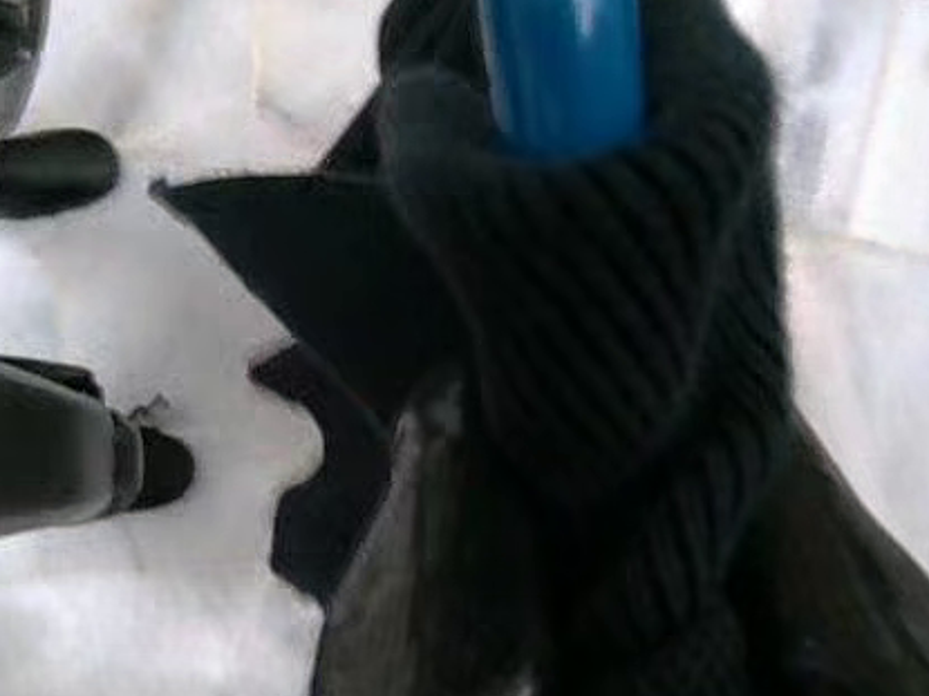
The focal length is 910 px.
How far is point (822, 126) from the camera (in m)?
0.95
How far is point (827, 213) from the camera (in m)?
0.95
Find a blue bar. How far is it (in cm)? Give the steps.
Position in the image: (554, 23)
Edge pixels: (483, 37), (639, 24)
Size in pixels = sqrt((639 - 483)^2 + (37 - 24)^2) = 157 px
Physical size: about 1.1 cm
Depth = focal length * physical size / size in pixels = 910 * 1.1 / 157 = 6.4 cm
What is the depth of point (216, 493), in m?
0.79
